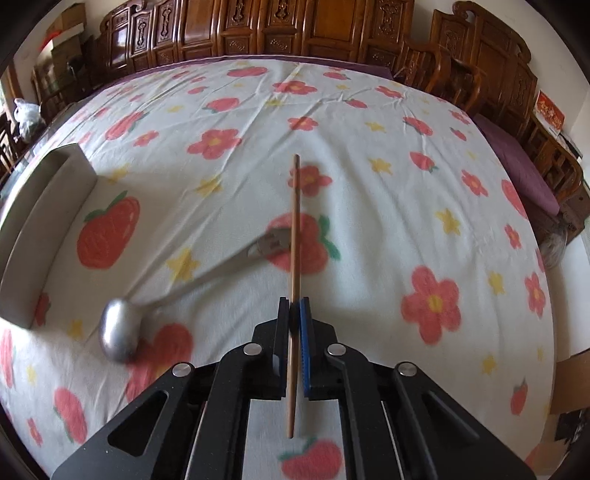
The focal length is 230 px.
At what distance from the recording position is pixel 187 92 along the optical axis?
28.1 centimetres

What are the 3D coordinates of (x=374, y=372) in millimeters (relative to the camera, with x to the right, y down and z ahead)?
(30, 45, 71)

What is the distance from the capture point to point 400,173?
0.193 m

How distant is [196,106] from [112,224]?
205 mm

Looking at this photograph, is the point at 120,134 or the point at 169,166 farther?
the point at 120,134

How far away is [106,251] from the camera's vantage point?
0.455ft

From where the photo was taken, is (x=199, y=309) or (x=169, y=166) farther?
(x=169, y=166)

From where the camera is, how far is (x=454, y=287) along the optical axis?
138 mm

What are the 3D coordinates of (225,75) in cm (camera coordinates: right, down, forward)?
(-12.7, -32.4, 31.9)

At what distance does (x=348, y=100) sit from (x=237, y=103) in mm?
156

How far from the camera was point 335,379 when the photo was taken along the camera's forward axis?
68mm

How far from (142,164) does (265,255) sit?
0.578ft

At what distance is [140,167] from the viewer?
0.186 meters

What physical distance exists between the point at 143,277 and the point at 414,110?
420mm

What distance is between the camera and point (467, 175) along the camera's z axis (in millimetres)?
208

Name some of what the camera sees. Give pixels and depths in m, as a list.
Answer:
- chopstick [295, 236]: 0.148 m

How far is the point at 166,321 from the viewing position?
11.9 cm

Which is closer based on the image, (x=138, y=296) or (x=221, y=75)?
(x=138, y=296)
